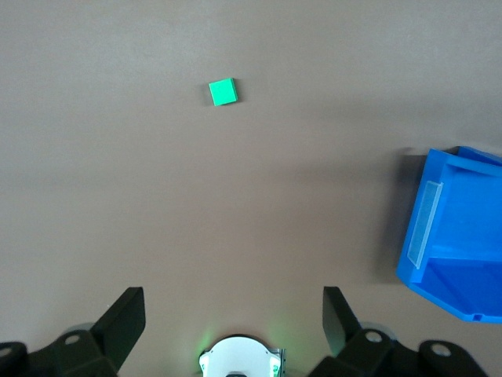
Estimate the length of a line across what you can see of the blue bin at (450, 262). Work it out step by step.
Actual size ~ 25.2 cm
Edges: (449, 153), (449, 311)
Apparent size = 311 - 153 = 158 px
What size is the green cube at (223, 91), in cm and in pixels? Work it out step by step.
Actual size ~ 3.8 cm
Edges: (212, 94), (235, 88)
Apparent size = sqrt((235 - 212)**2 + (94 - 88)**2) = 24 px
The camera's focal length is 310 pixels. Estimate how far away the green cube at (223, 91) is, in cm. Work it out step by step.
Distance = focal length * actual size / apparent size = 310 * 3.8 / 24 = 49.1 cm
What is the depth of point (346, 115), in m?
0.496
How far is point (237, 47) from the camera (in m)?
0.466
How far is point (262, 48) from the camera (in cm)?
46.5
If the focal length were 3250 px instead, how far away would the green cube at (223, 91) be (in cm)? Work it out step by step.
Distance = focal length * actual size / apparent size = 3250 * 3.8 / 24 = 514.6 cm
